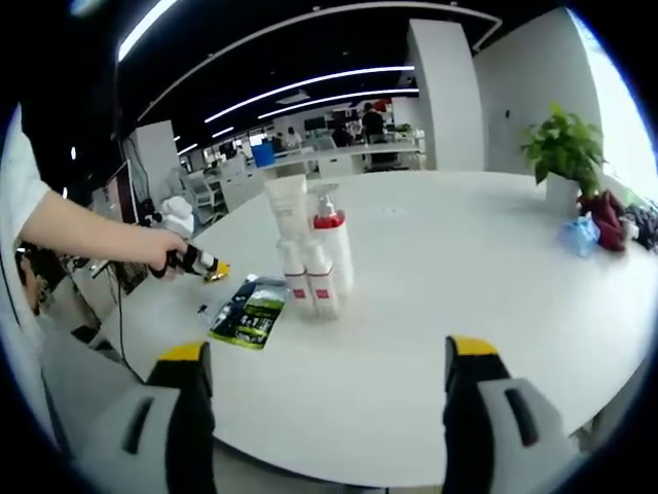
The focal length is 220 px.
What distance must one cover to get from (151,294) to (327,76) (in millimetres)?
4898

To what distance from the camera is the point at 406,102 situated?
4.919m

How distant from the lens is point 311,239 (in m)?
0.254

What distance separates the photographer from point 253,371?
22.4cm

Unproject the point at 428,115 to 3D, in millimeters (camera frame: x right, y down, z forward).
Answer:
(1249, -1604, 2098)

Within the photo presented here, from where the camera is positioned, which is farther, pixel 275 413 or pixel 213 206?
pixel 213 206

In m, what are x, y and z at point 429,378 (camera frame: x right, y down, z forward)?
(0.108, 0.140, 0.177)

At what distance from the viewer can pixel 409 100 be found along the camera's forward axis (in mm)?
4831

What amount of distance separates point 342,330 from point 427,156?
2.938 metres

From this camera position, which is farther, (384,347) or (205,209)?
(205,209)

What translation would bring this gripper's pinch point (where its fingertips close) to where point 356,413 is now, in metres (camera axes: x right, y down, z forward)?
(0.017, 0.109, 0.035)

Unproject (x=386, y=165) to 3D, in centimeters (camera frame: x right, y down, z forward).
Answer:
(91.1, -124.4, 309.2)

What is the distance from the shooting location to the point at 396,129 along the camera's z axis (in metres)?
4.735

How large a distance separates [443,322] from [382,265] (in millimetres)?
161

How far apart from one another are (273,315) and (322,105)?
6.105 metres

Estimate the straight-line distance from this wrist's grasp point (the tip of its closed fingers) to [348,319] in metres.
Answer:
0.159

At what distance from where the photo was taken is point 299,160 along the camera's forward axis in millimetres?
2611

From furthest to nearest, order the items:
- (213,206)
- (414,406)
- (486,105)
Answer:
(213,206) > (486,105) > (414,406)

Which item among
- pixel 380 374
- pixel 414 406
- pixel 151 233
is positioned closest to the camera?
pixel 414 406

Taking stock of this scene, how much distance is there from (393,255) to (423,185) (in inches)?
20.45

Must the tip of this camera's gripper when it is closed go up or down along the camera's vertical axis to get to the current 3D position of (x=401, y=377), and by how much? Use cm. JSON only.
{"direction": "down", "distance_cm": 8.5}

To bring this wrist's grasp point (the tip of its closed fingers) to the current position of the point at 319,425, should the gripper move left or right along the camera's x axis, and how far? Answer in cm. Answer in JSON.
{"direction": "left", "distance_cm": 1.9}

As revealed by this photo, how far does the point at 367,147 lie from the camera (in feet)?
8.829

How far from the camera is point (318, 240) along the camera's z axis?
0.255 metres

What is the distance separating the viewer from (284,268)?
0.256 metres

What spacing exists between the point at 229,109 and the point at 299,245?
5569 mm

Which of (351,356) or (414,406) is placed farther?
(351,356)
